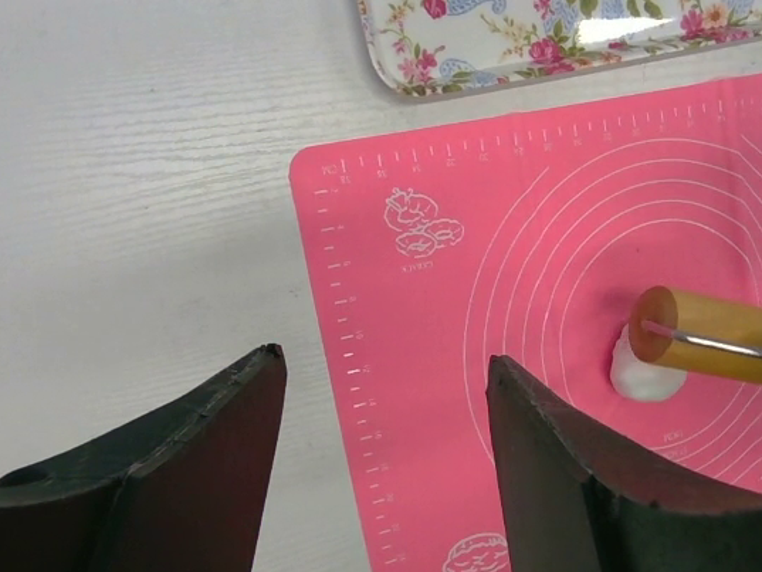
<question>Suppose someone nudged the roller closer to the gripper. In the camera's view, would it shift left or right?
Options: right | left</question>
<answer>left</answer>
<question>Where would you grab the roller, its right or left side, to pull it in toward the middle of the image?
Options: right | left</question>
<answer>left</answer>
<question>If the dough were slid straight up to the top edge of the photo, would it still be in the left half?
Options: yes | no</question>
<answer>no</answer>
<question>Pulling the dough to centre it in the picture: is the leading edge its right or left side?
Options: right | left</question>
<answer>left</answer>
